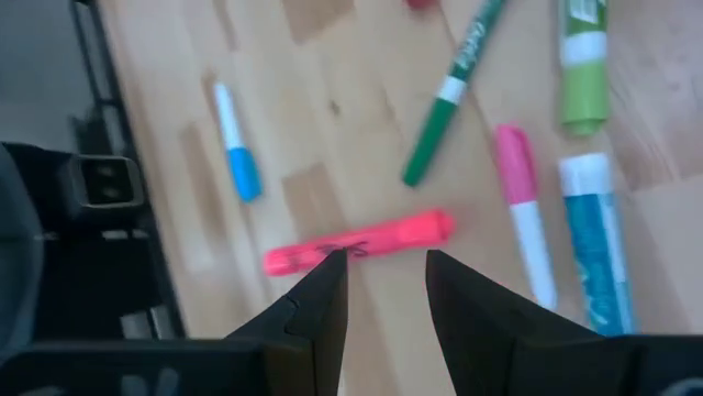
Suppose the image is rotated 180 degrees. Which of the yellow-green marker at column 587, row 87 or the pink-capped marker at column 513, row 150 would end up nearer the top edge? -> The pink-capped marker.
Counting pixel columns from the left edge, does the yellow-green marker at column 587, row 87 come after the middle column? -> Yes.
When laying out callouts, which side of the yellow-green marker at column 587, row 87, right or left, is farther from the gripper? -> Right.
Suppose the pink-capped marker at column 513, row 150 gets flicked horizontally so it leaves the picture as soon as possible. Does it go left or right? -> Right.
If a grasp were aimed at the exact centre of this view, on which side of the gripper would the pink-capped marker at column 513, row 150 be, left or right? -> Right.
